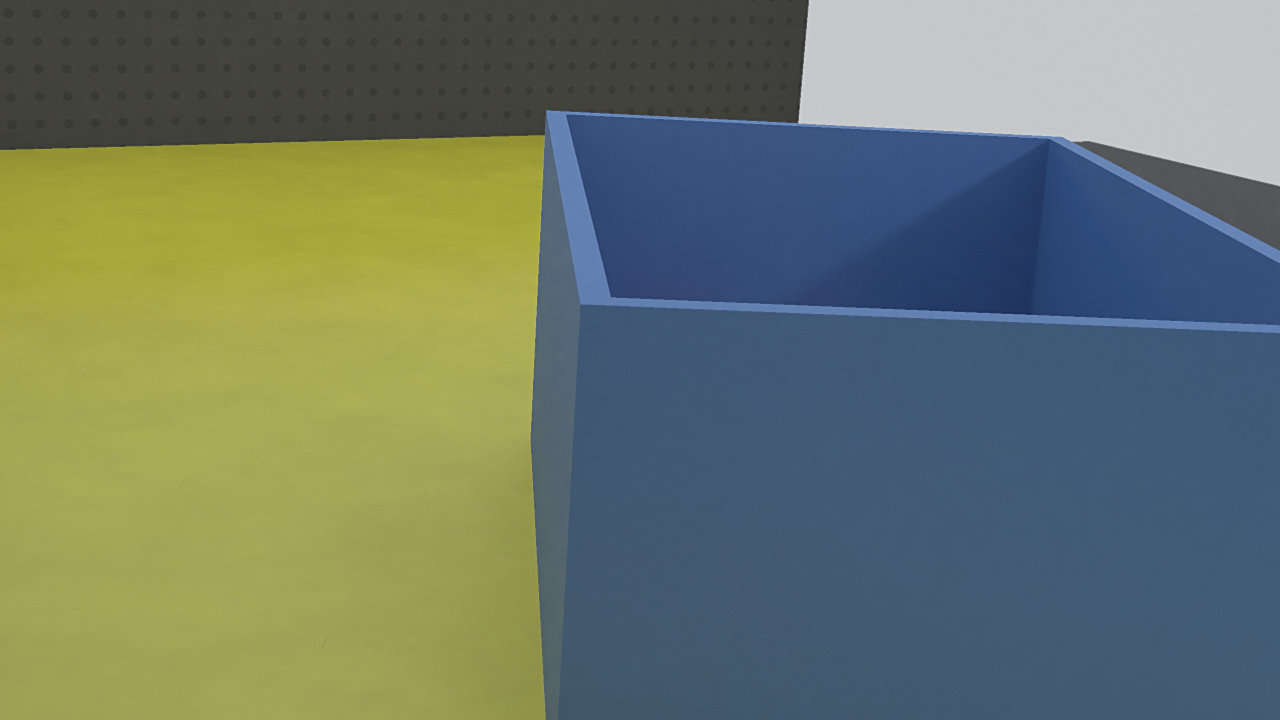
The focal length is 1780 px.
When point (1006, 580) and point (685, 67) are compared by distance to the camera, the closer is point (1006, 580).
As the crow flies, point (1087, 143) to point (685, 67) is 5.32 meters.
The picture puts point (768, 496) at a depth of 0.53 meters.
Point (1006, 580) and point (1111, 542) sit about 0.03 meters from each other.
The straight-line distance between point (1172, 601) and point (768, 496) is 0.13 meters.
